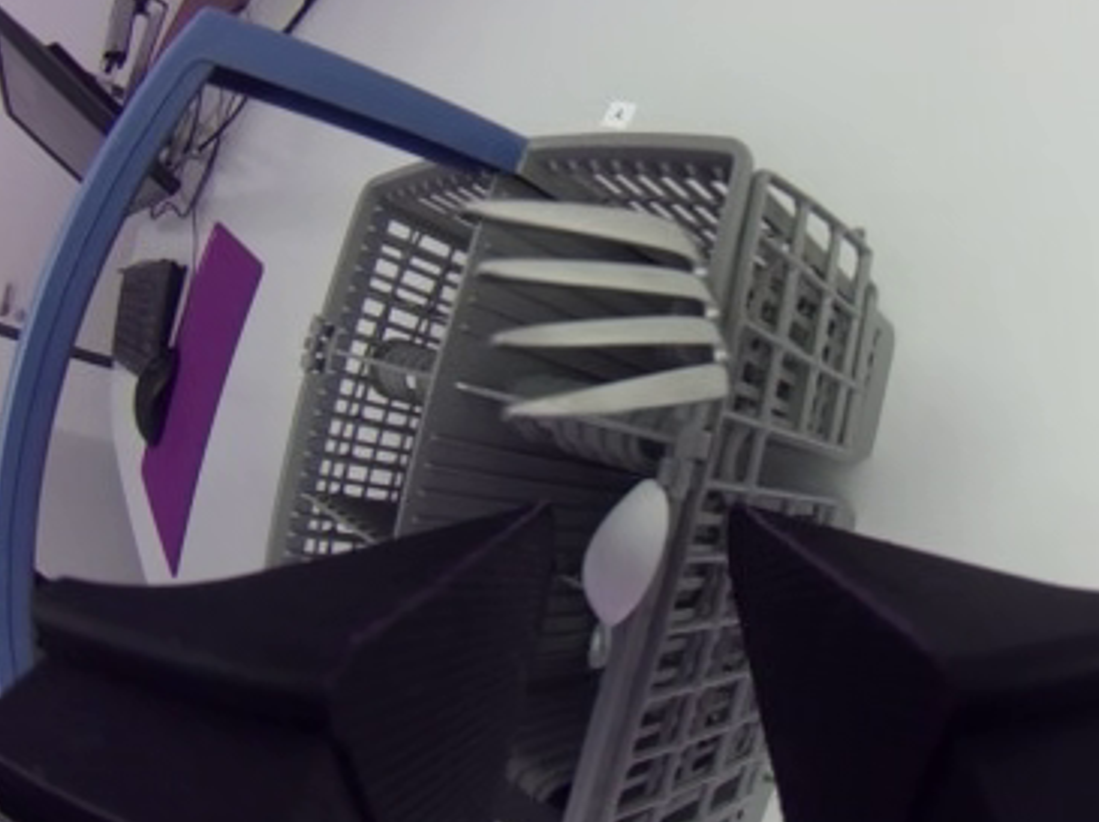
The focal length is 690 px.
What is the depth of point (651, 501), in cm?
11.7
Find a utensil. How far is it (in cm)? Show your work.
Position in the image: (627, 570)
Edges: (592, 543), (656, 575)
Span in pixels = sqrt((656 - 592)**2 + (575 - 543)**2) = 72 px
Real span ~ 1.3 cm
Distance from the camera = focal length * real span / span in pixels = 690 * 1.3 / 72 = 12.5 cm
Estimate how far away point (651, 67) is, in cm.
32.3
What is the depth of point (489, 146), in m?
0.156
